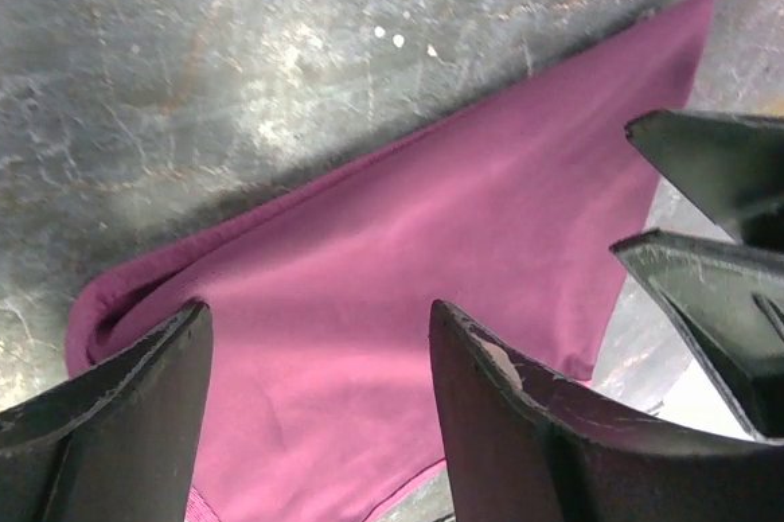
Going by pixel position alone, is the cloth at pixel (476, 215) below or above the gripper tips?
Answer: The cloth at pixel (476, 215) appears above the gripper tips in the frame.
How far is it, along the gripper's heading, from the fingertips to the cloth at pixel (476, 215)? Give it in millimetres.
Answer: I'd say 59 millimetres.
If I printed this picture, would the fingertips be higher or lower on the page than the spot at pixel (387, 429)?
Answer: The fingertips are higher in the picture.
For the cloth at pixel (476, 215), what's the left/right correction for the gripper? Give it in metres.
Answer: It comes to 0.057 metres right.
